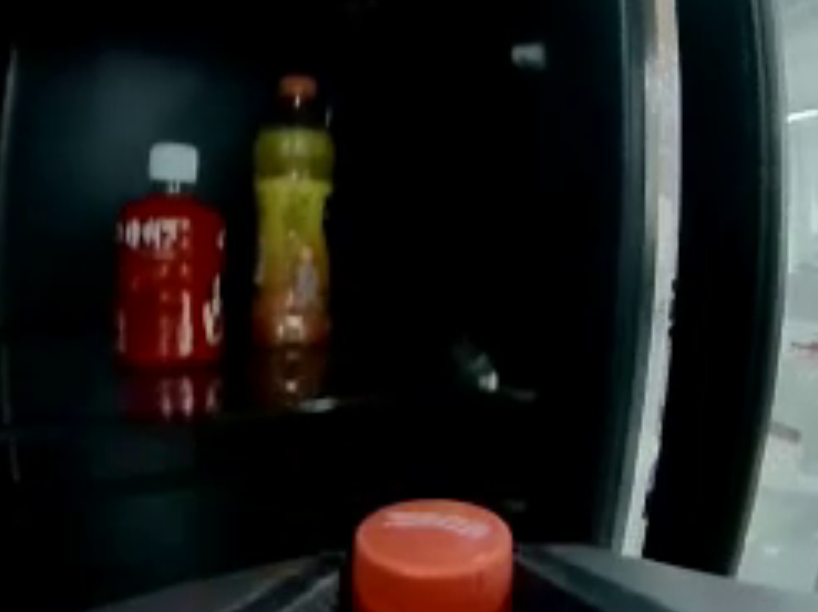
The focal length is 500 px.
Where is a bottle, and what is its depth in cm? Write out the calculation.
Location: (174, 244)
Opposite edges: (118, 256), (224, 256)
Apparent size = 224 - 118 = 106 px
True size ≈ 6.5 cm
Distance = focal length * true size / apparent size = 500 * 6.5 / 106 = 30.7 cm
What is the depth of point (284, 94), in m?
0.38
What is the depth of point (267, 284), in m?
0.36
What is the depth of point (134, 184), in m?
0.38
